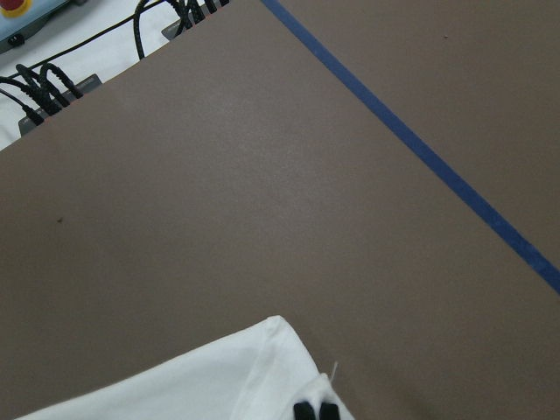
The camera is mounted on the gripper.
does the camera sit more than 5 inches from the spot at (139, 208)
Yes.

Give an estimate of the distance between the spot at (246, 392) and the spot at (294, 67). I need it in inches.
8.5 inches.

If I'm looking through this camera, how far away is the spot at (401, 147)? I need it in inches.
10.3 inches.

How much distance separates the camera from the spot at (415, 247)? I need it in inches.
9.3 inches.

